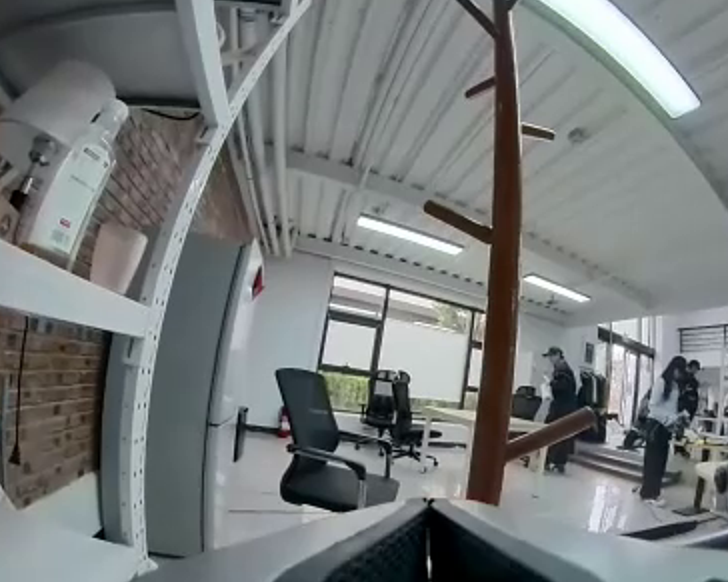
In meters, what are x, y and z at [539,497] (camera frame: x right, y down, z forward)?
(1.618, 1.919, 2.095)

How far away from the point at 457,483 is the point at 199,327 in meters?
2.68

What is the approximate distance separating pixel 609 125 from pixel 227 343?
262.5 centimetres

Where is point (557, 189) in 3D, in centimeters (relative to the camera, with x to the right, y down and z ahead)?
(166.3, -99.1, 236.7)

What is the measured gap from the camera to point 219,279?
4.301ft

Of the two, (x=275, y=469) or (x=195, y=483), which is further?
(x=275, y=469)

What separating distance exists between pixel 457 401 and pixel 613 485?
233.9 centimetres

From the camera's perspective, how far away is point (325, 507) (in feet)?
3.42

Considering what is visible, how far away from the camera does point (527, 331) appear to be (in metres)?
3.69

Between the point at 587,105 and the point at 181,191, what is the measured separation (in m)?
2.27

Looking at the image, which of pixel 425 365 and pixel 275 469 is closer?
pixel 275 469

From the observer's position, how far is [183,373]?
3.868 ft

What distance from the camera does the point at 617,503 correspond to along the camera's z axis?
5.808 ft

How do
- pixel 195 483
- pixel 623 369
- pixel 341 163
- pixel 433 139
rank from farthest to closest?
pixel 623 369, pixel 341 163, pixel 433 139, pixel 195 483

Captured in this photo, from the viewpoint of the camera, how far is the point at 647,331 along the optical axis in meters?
3.25

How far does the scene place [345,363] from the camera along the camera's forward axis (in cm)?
397.4

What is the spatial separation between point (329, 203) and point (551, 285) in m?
2.83

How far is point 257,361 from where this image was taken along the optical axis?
383.0 centimetres

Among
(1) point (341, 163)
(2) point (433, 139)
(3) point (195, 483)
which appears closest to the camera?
(3) point (195, 483)

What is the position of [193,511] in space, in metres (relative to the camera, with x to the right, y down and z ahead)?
(-0.779, 0.881, 1.023)

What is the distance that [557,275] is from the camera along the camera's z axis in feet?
11.01

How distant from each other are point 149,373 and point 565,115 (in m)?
2.49

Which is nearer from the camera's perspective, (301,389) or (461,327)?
(301,389)
